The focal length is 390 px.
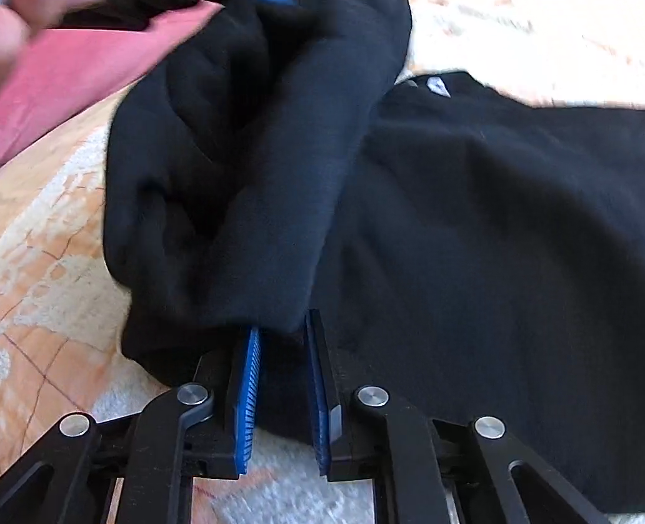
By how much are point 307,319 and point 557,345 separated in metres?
0.09

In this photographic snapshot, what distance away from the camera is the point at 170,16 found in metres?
0.48

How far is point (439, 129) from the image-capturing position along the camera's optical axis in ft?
0.61

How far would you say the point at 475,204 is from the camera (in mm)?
160

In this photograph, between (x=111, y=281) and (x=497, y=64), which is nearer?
(x=111, y=281)

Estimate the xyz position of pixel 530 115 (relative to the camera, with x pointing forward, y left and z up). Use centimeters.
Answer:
(20.0, -13.2, 8.6)

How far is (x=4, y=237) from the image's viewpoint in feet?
0.94

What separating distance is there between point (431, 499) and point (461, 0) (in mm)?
523

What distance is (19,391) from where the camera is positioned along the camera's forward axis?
6.49 inches

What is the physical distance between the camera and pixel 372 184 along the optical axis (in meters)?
0.18

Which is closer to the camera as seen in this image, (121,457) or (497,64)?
(121,457)

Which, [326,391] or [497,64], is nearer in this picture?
[326,391]

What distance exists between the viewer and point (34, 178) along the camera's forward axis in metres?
0.36

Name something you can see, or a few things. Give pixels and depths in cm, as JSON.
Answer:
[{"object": "black garment", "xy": [507, 215], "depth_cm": 15.3}, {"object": "orange-and-white blanket", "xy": [37, 316], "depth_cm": 20.1}]

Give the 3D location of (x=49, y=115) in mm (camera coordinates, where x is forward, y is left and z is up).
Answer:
(442, 412, 215)

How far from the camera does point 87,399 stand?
6.20 inches

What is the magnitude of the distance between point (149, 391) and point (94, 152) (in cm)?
29.4

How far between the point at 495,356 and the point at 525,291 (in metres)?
0.03
